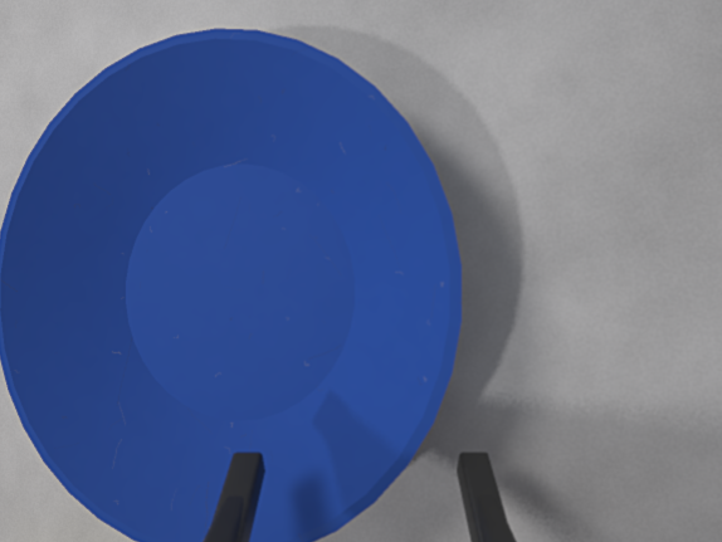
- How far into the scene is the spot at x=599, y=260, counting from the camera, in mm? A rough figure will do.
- 118 mm
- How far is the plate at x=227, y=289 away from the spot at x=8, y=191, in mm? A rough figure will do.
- 110 mm
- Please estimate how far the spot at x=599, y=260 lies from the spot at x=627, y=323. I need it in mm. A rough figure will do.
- 19 mm
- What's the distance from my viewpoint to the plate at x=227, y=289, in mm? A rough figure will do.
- 146 mm
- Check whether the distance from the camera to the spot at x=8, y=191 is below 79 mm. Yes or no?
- no
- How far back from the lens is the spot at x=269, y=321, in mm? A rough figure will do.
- 141 mm
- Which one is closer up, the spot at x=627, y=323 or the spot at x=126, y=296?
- the spot at x=627, y=323
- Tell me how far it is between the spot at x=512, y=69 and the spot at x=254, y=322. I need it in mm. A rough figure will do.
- 112 mm
